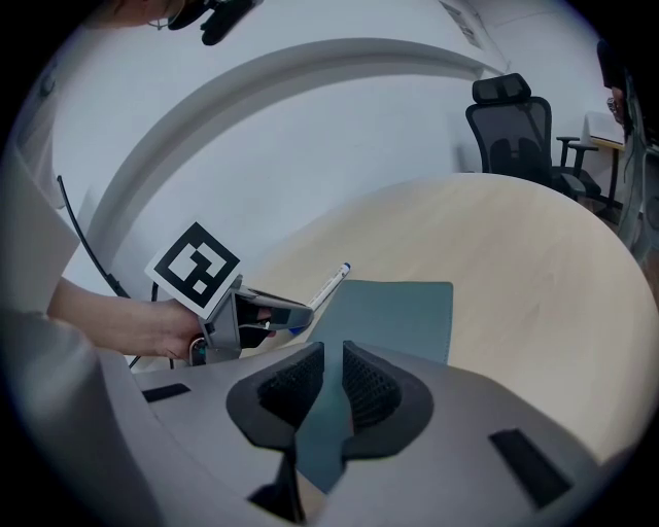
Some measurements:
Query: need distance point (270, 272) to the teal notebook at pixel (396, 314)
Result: 42.5 cm
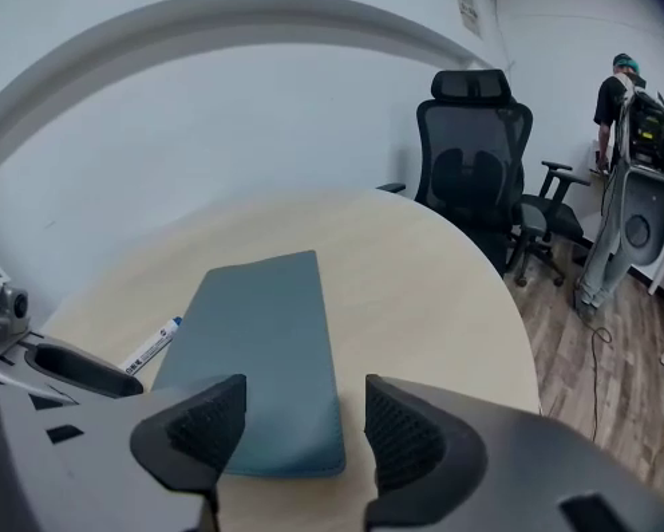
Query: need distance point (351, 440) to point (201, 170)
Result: 86.7 cm
